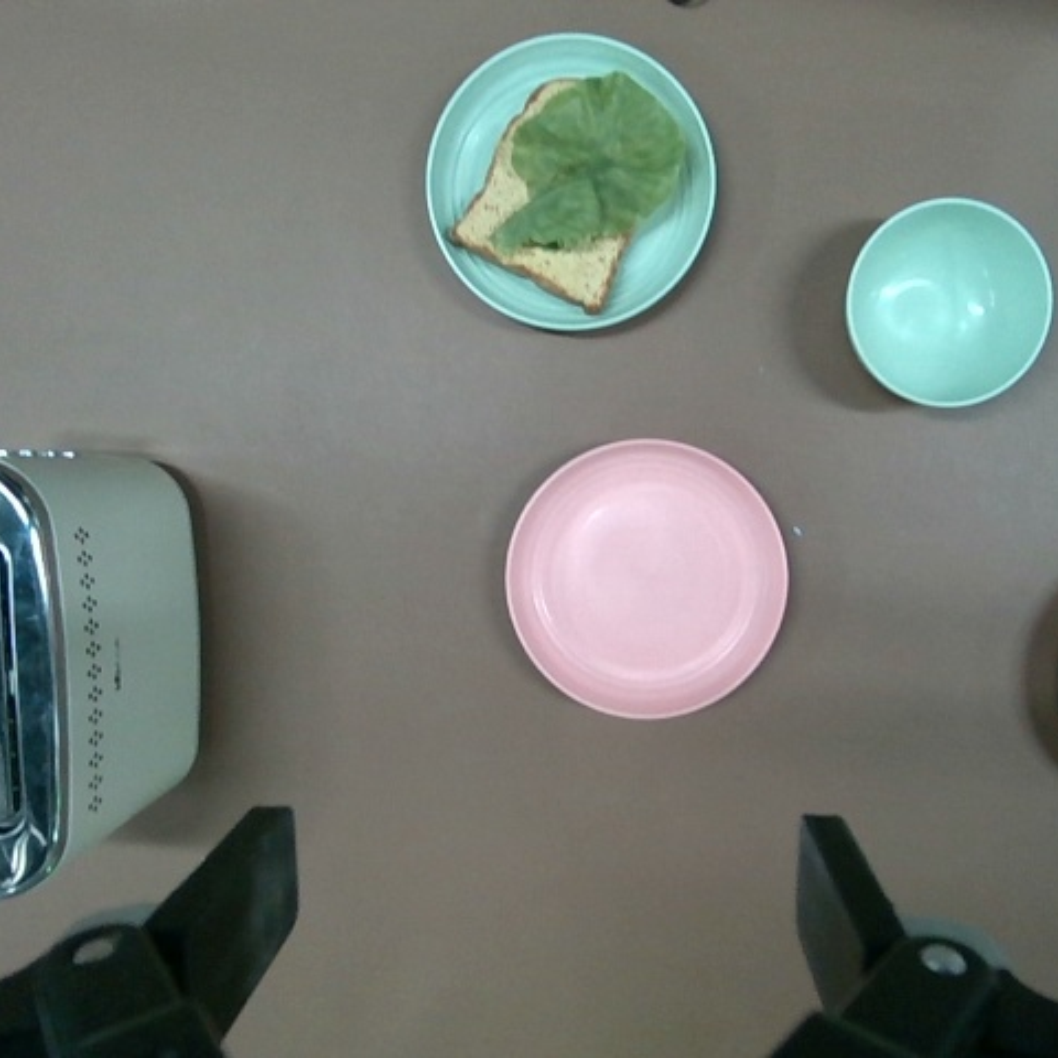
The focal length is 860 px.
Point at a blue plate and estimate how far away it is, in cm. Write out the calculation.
Location: (486, 104)
Opposite edges: (426, 181), (715, 181)
Size in pixels = 715 - 426 = 289 px
Physical size ≈ 20.2 cm
Depth = focal length × physical size / size in pixels = 860 × 20.2 / 289 = 60.1 cm
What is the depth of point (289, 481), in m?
0.63
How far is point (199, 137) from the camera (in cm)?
60.9
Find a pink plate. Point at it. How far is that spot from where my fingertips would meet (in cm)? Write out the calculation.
Where the fingertips would meet: at (548, 861), depth ≈ 16.4 cm
Pink plate: at (646, 556), depth ≈ 62.6 cm
Ahead = object depth - fingertip depth = 62.6 - 16.4 = 46.2 cm
Right of the fingertips ≈ 4.3 cm
Down from the fingertips ≈ -4.9 cm
Total distance = √(ahead² + right² + down²) = √(46.2² + 4.3² + (-4.9)²) = 46.7 cm
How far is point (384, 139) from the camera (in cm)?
60.8
